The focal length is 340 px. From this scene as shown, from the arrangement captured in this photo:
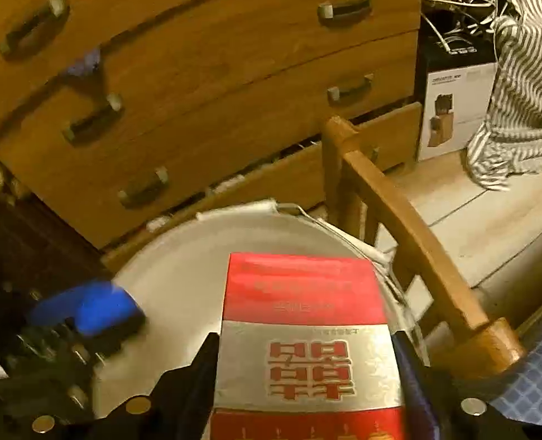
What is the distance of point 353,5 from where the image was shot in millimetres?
446

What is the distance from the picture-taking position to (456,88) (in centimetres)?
65.0

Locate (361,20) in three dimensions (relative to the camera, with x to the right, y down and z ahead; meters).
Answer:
(0.138, -0.331, 0.483)

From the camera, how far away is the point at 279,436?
0.080 metres

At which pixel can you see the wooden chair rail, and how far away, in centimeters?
[419,250], 22.3 centimeters

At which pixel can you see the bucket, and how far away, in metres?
(173, 272), 0.271 metres

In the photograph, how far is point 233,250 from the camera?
0.906 feet

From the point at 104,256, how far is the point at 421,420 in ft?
2.221

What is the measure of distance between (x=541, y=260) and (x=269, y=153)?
687 millimetres

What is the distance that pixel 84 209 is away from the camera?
0.539 meters

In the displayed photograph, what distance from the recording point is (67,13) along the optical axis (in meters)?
0.298

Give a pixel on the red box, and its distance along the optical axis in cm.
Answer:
(310,373), 9.5 cm

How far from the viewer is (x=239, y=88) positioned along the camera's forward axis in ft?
1.669

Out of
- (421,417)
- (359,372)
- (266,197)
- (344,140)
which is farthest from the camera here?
(266,197)

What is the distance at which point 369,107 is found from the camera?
2.140 ft

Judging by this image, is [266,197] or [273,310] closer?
[273,310]

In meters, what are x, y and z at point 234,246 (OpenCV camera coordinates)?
(-0.029, 0.021, 0.274)

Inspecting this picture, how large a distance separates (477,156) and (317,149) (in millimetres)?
462

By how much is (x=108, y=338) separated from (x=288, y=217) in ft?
0.477

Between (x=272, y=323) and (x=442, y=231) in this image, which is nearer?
(x=272, y=323)
